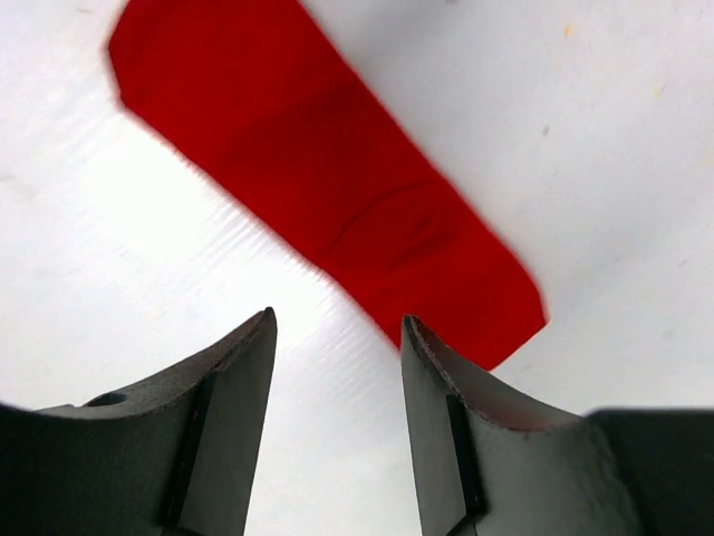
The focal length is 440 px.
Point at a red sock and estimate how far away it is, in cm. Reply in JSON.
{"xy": [241, 83], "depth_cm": 18.4}
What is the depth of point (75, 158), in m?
0.189
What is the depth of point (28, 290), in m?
0.211
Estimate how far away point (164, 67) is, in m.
0.178
